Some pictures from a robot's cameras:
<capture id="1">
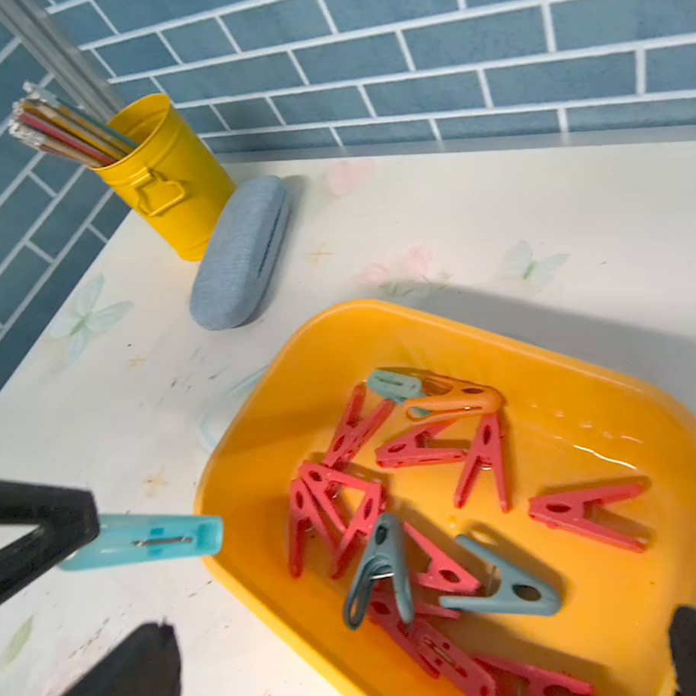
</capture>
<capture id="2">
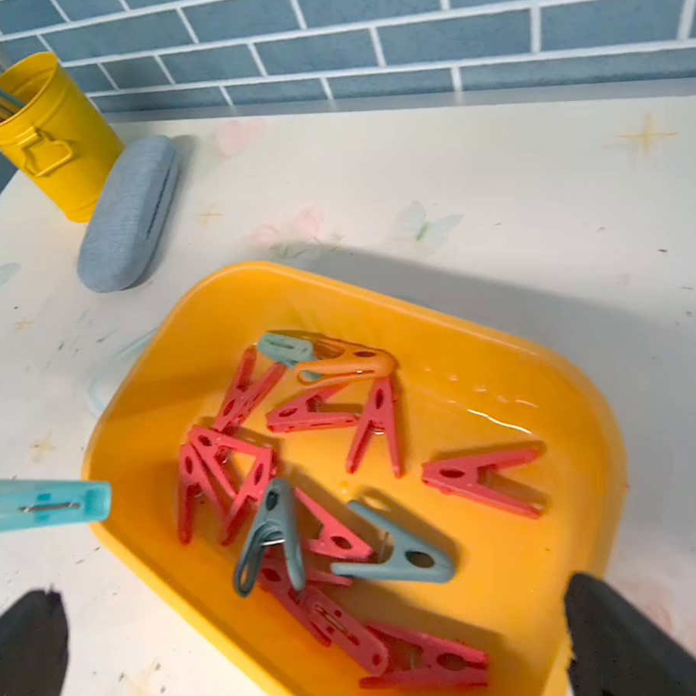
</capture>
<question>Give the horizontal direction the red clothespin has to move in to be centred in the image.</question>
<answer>left</answer>
